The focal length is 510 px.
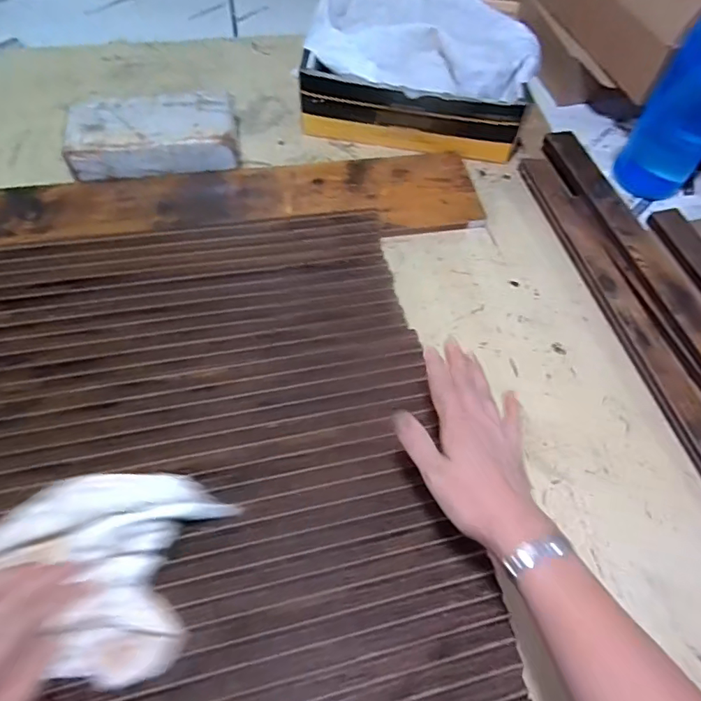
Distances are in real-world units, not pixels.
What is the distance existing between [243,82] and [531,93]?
0.475 m

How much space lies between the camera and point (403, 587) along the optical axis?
0.405 m

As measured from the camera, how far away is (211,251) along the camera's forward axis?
59.2 centimetres

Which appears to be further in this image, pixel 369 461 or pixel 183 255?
pixel 183 255

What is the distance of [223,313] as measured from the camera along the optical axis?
0.551 meters

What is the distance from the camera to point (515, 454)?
395mm

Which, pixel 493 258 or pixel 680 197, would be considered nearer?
pixel 493 258

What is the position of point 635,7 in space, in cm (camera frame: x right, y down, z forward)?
(48.3, -58.0, 86.1)

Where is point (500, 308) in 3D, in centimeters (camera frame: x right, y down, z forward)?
(18.5, -5.1, 61.8)

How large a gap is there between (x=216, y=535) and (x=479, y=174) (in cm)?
59.9

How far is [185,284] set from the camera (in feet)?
1.870

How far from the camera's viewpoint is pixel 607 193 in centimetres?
70.8

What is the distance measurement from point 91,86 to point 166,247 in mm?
410

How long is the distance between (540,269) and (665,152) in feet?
0.926

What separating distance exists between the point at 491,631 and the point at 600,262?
18.45 inches

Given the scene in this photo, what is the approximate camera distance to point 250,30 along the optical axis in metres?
0.928

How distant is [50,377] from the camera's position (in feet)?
1.645

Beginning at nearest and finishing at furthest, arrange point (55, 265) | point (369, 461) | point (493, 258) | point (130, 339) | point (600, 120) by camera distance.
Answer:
point (369, 461) < point (130, 339) < point (55, 265) < point (493, 258) < point (600, 120)

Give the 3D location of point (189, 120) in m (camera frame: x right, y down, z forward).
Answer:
(-0.207, -0.296, 0.677)

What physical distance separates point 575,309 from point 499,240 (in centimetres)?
13.5

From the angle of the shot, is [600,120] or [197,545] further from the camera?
[600,120]

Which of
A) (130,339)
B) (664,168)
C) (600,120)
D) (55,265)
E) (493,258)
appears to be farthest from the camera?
(600,120)

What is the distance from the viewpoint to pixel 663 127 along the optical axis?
699mm
